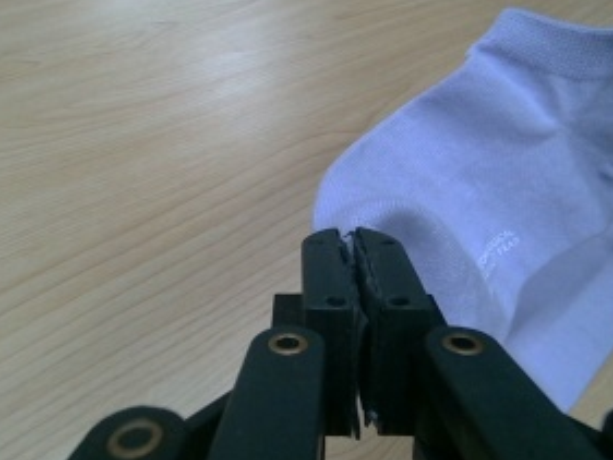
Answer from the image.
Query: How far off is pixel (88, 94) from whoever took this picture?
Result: 11.3 inches.
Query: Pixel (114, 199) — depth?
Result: 9.5 inches.
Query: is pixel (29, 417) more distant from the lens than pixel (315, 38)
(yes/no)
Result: No.
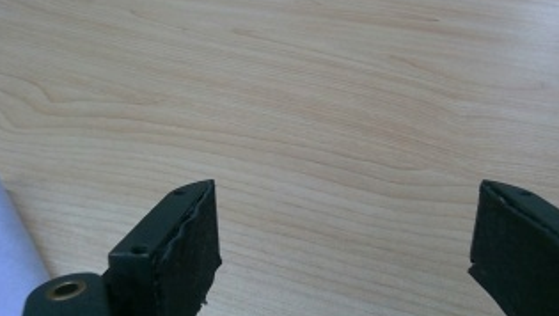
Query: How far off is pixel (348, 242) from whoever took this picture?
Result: 6.4 inches.
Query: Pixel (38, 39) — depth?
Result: 11.6 inches.
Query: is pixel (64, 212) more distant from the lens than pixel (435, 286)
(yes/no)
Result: Yes.
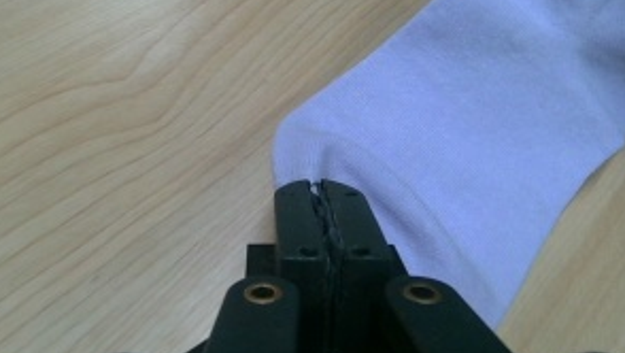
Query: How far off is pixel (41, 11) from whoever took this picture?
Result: 7.4 inches.
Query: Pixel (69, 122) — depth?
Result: 6.4 inches.
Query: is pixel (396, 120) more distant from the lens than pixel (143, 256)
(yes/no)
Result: Yes.
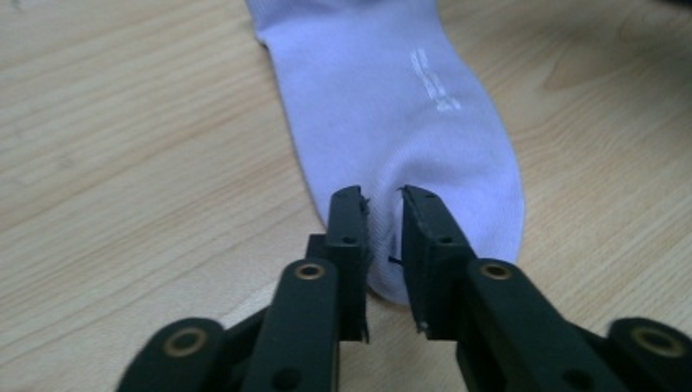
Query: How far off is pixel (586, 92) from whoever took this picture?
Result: 6.2 inches.
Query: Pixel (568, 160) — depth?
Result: 5.6 inches.
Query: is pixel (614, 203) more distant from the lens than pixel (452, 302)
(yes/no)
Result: Yes.
